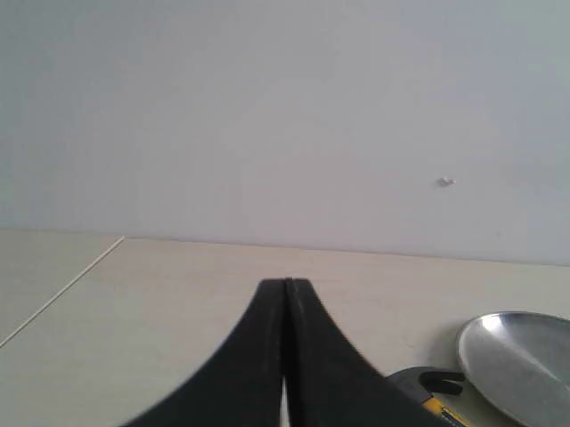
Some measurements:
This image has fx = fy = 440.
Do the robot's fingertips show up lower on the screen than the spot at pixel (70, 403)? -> No.
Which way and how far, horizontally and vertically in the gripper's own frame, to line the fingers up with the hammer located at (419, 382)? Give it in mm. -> Go 122 millimeters right and 230 millimeters down.
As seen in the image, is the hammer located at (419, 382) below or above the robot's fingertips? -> In the image, the hammer located at (419, 382) is below the robot's fingertips.
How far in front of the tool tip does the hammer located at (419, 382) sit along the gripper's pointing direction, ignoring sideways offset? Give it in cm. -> It's 21.7 centimeters.
